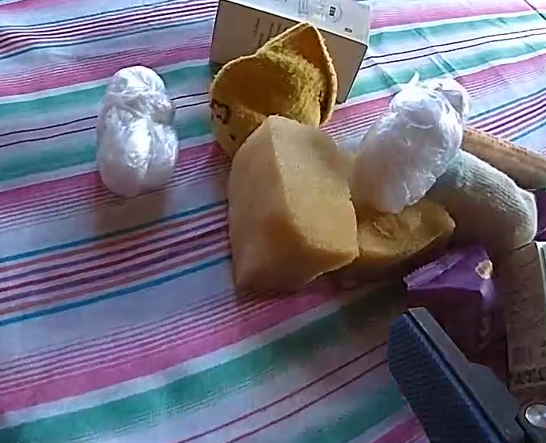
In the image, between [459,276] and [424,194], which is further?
[424,194]

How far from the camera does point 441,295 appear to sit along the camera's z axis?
213mm

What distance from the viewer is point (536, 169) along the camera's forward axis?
264 millimetres

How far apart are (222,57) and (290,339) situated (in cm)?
19.2

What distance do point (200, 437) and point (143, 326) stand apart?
55 millimetres

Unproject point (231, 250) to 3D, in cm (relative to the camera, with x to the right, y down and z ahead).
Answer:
(-2.0, 1.4, 23.8)

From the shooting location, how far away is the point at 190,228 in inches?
9.44

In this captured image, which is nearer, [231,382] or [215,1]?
[231,382]

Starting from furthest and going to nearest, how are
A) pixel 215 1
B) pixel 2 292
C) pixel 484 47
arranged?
1. pixel 484 47
2. pixel 215 1
3. pixel 2 292

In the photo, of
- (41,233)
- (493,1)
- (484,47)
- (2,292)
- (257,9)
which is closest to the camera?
(2,292)

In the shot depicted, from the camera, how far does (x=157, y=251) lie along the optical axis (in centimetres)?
22.7

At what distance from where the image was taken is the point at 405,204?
220mm

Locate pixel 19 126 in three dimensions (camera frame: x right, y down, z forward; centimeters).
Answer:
(-14.2, -5.2, 24.5)

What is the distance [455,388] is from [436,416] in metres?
0.010

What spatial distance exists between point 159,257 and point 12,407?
98mm

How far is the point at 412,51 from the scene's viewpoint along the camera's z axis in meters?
0.382

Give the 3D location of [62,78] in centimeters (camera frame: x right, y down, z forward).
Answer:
(-13.0, -8.9, 27.4)

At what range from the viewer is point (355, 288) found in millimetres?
243

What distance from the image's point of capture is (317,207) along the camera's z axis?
0.197m

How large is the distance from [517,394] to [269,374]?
0.137m

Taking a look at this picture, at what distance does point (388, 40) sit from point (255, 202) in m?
0.247

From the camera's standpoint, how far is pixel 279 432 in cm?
19.4

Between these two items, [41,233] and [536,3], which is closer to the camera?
[41,233]
